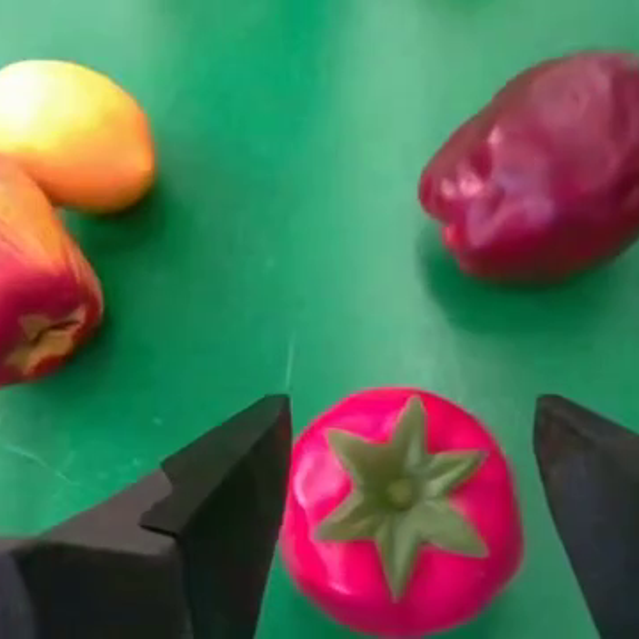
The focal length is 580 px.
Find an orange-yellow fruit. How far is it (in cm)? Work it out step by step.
Position in the image: (63, 118)
Edge pixels: (0, 69), (144, 193)
Apparent span = √((144 - 0)² + (193 - 69)²) = 190 px
True span ≈ 7.4 cm
Distance from the camera = focal length · true span / apparent span = 580 · 7.4 / 190 = 22.6 cm
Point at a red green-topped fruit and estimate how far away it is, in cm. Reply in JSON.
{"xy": [402, 529], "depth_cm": 13.7}
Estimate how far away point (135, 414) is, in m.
0.217
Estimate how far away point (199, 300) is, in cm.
23.6
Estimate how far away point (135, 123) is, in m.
0.235
